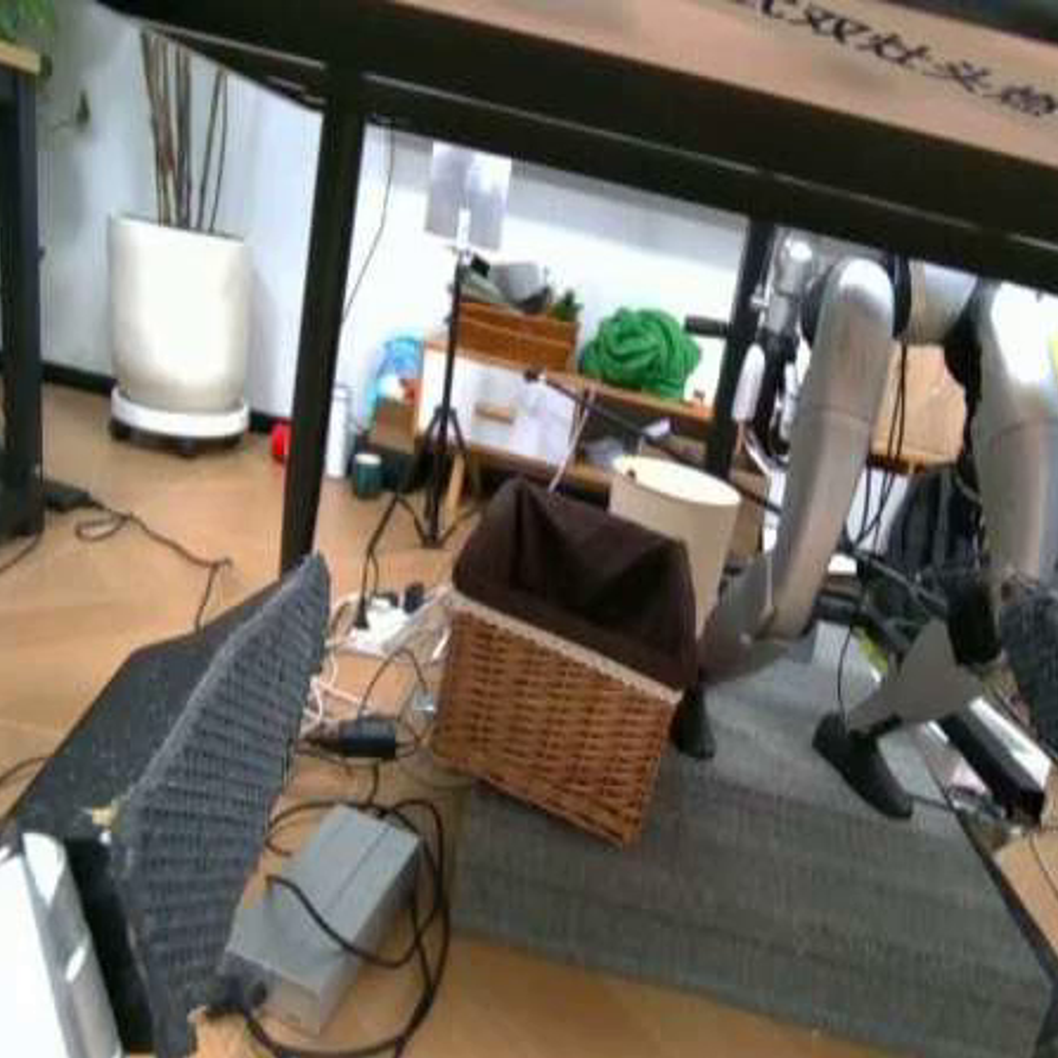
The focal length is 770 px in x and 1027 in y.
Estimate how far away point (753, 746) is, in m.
1.307
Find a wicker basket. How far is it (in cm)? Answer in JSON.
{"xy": [545, 720], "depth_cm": 98.1}
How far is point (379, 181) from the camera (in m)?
2.474
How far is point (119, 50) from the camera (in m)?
2.408
